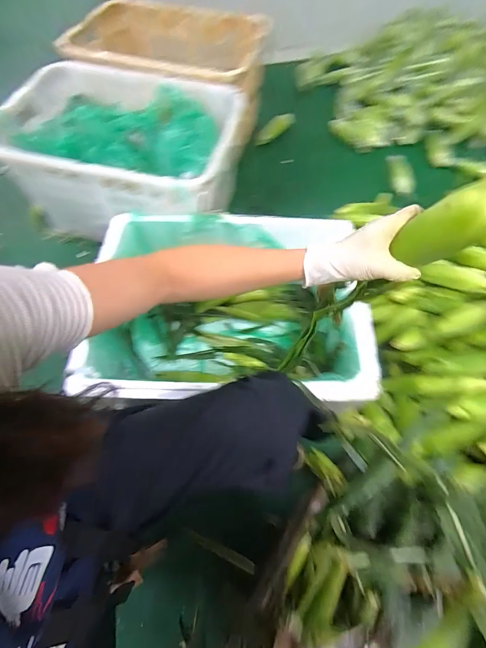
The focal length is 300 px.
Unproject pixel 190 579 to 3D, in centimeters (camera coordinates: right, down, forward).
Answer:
(-12.4, 60.0, 70.0)

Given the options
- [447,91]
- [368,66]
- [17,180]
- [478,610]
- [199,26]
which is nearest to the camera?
[478,610]

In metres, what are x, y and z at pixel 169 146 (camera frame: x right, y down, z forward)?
(-0.223, -0.543, 0.909)

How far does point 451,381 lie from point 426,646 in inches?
22.64

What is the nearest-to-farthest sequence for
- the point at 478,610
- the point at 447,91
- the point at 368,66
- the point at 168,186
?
the point at 478,610, the point at 168,186, the point at 447,91, the point at 368,66

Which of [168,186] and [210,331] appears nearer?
[168,186]

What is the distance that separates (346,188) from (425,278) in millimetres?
574

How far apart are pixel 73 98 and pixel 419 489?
4.382ft

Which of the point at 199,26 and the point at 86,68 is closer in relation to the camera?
the point at 86,68

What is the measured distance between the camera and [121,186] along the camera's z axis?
2.562 feet

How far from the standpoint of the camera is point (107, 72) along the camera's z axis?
0.915 metres

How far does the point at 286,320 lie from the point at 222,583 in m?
0.677

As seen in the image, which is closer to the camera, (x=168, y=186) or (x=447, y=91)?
(x=168, y=186)

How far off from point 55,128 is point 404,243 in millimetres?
1040

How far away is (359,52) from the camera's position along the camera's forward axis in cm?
157.2

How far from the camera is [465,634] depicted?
0.313m

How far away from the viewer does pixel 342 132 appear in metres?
1.367

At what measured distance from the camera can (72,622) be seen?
13.55 inches

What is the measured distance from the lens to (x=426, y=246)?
338 millimetres

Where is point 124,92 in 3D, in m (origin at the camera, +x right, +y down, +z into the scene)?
(-0.375, -0.731, 0.939)

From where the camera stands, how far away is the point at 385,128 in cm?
134.6

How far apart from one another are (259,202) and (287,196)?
0.377 ft

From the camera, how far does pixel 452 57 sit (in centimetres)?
132.4
